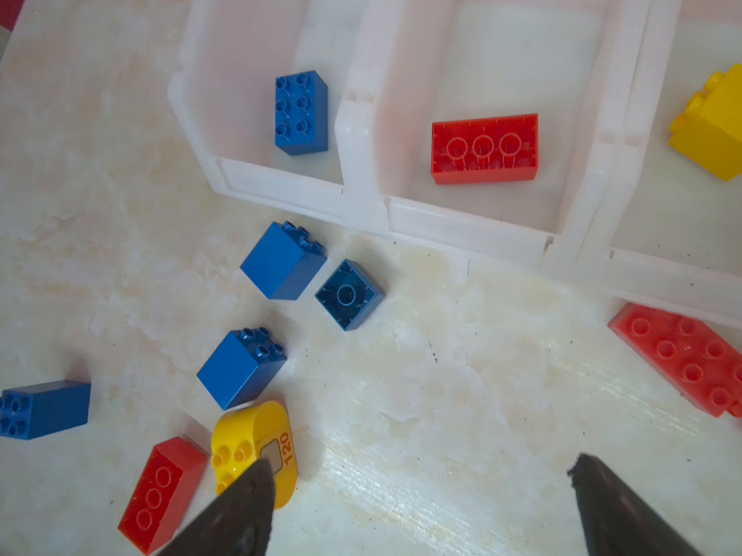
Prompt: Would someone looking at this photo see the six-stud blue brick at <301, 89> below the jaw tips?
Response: no

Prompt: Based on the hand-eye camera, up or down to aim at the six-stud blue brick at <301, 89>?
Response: up

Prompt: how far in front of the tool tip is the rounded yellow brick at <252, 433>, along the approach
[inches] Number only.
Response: 3.7

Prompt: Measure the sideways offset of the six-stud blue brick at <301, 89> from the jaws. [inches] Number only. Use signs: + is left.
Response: 3.4

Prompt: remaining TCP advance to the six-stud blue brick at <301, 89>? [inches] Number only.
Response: 8.4

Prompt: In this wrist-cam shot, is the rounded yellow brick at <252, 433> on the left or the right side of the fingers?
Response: left

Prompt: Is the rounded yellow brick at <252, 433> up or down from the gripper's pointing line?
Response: down

